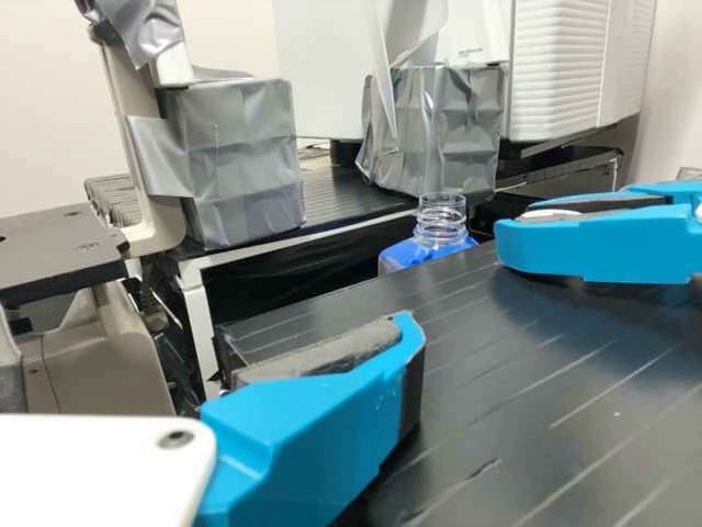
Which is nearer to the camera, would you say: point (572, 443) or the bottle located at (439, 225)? point (572, 443)
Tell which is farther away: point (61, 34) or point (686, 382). point (61, 34)
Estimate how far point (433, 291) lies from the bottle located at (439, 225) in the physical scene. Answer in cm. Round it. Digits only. 9
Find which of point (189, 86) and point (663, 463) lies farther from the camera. point (189, 86)
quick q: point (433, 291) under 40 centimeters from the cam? Yes.
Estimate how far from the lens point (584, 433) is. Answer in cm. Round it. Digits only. 15
